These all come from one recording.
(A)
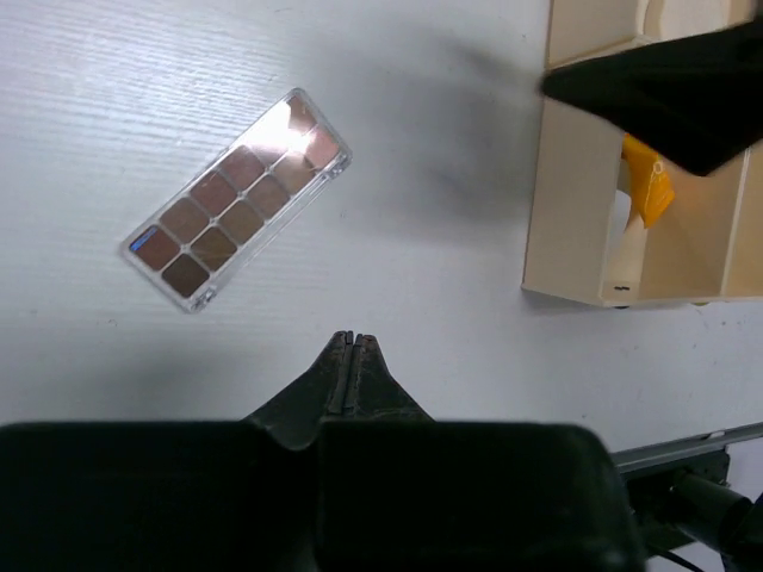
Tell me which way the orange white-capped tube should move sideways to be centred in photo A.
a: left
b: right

a

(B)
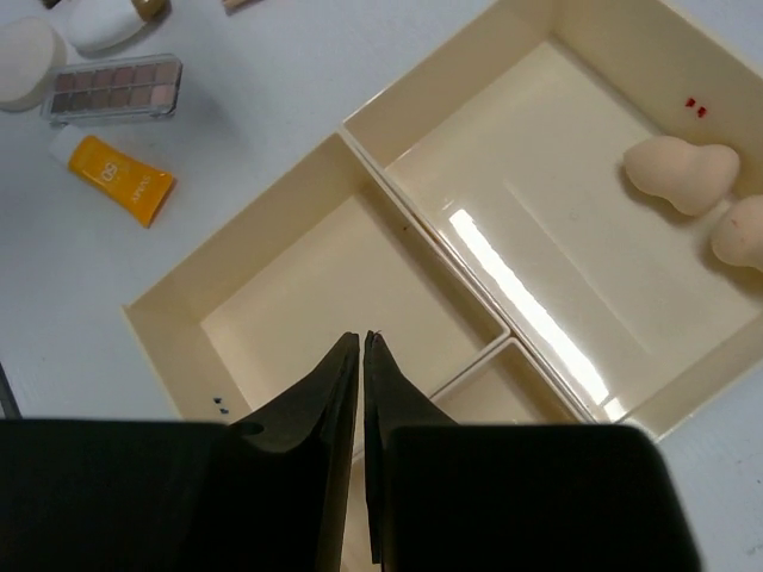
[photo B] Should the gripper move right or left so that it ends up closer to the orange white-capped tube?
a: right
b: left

b

